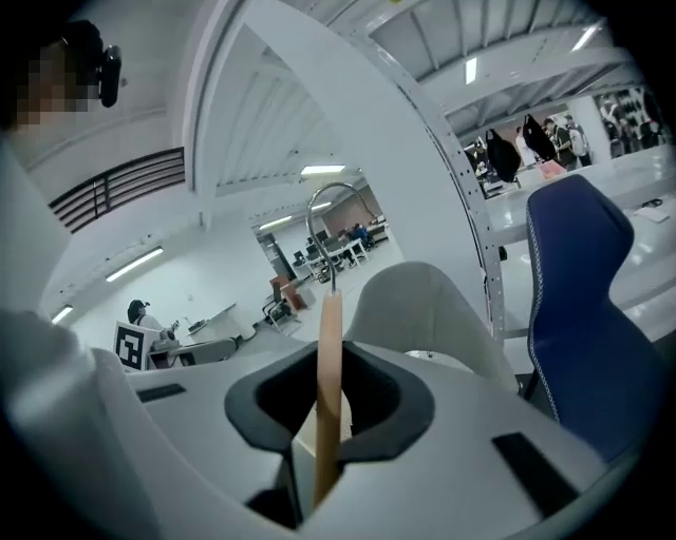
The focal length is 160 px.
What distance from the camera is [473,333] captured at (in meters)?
0.240

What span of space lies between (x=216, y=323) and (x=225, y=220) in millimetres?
2323

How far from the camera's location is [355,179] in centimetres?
507.9

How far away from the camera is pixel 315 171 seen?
2773 mm

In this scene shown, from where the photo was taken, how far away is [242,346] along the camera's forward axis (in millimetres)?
2535

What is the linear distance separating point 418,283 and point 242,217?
14.091 ft

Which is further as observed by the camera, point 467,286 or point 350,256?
point 350,256

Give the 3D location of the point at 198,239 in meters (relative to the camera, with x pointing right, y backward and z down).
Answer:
(-2.939, -2.749, -0.532)

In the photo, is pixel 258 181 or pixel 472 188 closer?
pixel 472 188

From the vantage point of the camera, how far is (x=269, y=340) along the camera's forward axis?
243.3 cm

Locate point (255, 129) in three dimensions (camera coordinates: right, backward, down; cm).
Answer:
(-100.2, -148.6, -168.4)

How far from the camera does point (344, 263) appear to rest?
5148mm

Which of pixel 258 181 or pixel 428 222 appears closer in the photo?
pixel 428 222

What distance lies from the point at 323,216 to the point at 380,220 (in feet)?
7.057

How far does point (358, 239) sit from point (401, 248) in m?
4.351

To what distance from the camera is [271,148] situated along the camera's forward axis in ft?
6.647

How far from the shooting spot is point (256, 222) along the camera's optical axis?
4.132m
